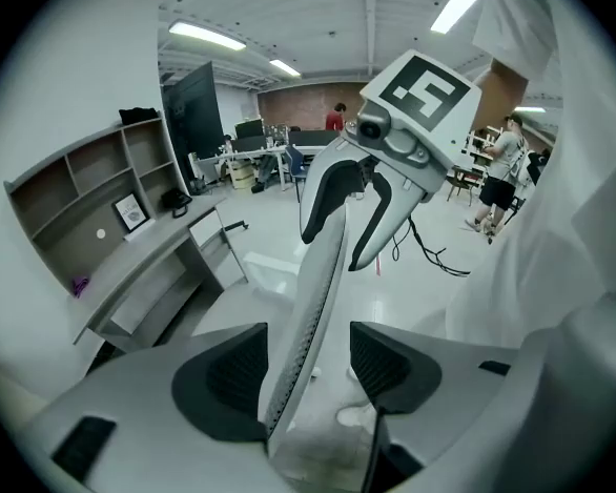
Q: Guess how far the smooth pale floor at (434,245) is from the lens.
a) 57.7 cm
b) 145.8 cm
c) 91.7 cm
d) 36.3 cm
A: b
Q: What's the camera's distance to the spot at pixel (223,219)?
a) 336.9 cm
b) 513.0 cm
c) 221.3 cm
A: c
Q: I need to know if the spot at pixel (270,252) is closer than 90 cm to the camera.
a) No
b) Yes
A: a
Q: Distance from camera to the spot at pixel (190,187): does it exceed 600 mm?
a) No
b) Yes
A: b
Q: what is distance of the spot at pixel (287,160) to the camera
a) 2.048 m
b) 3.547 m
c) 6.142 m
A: a
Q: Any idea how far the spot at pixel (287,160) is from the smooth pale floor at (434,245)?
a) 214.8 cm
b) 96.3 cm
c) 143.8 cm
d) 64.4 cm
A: a
